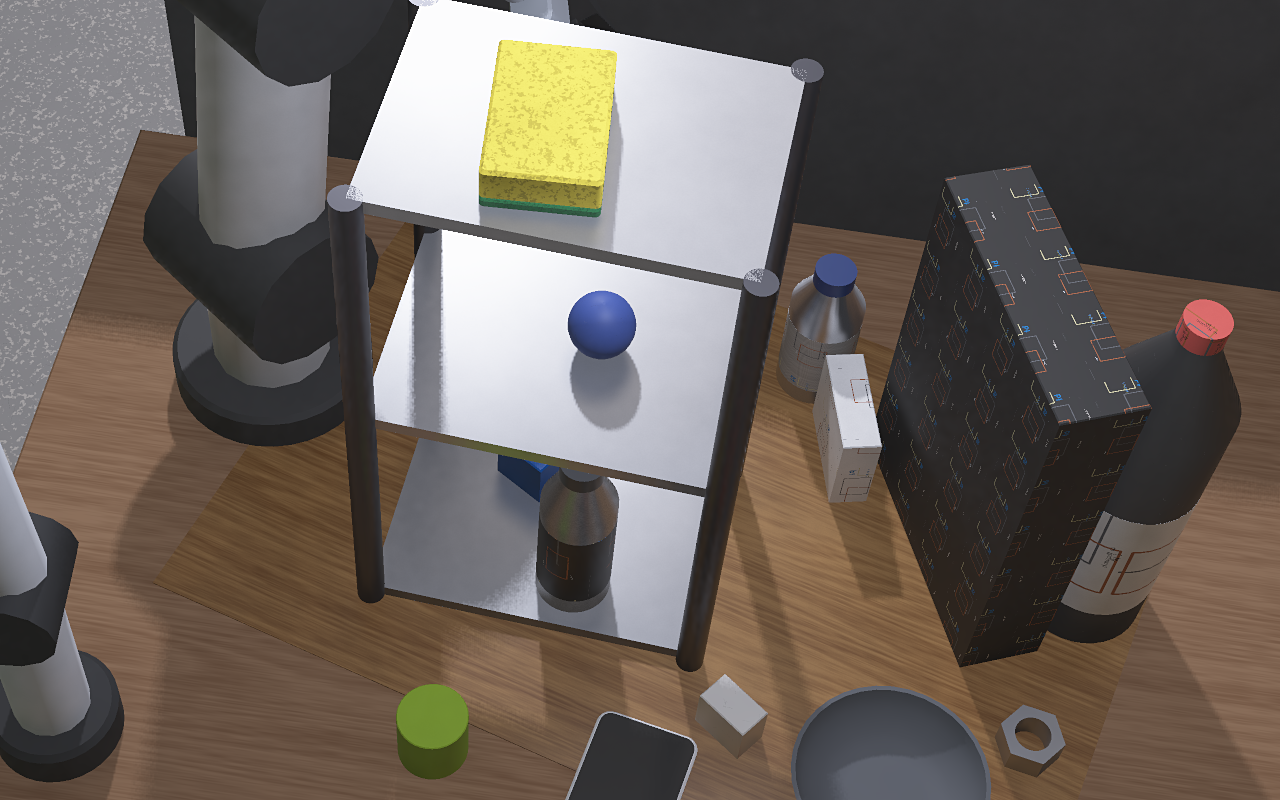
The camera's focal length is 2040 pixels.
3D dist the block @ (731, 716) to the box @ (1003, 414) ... 27 centimetres
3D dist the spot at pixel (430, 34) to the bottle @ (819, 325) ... 42 centimetres
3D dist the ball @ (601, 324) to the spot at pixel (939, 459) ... 27 centimetres
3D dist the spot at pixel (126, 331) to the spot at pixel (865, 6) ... 62 centimetres
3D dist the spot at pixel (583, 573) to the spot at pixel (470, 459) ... 16 centimetres
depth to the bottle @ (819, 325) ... 146 centimetres
